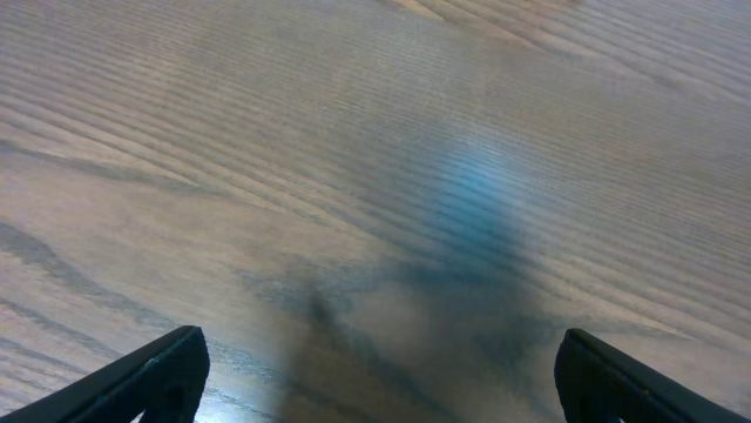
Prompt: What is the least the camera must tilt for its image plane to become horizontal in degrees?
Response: 25°

